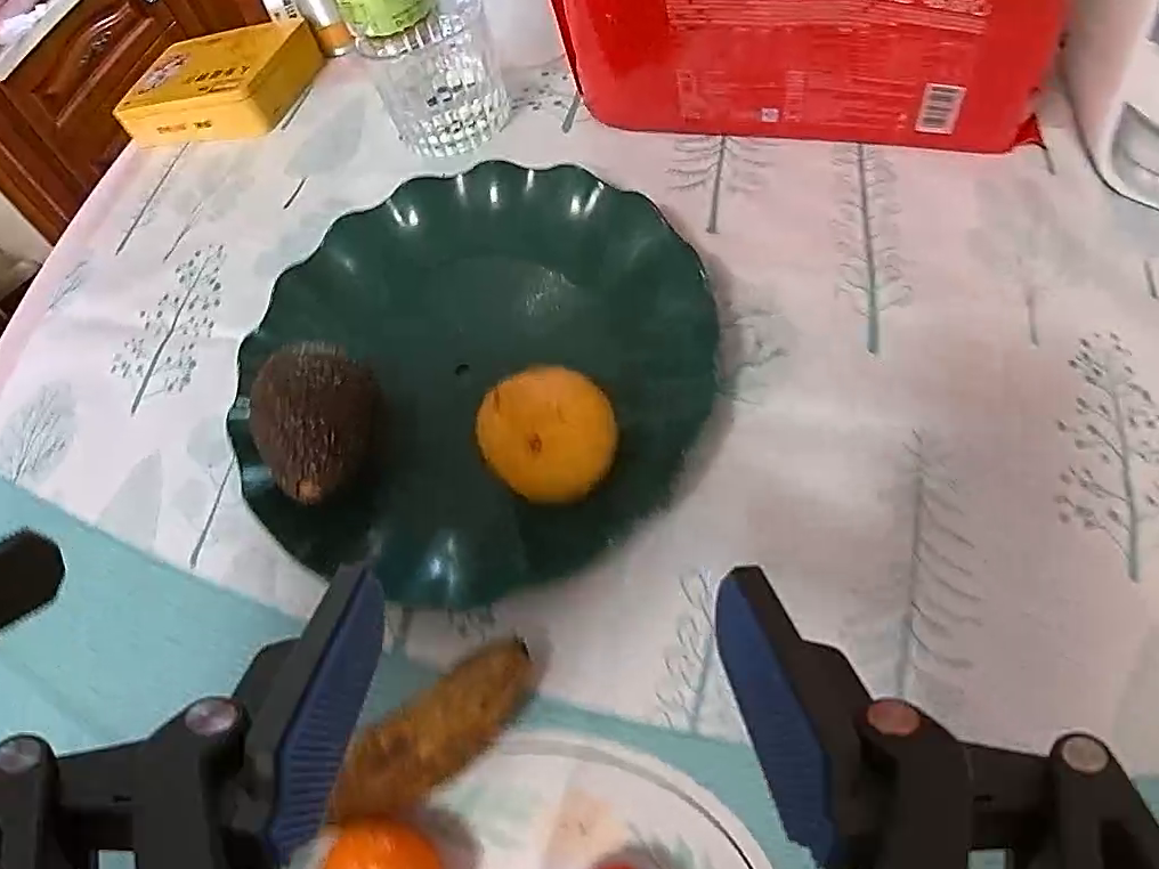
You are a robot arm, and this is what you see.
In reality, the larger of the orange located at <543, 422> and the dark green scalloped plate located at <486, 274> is the dark green scalloped plate.
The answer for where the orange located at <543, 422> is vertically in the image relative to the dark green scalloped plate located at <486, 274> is down.
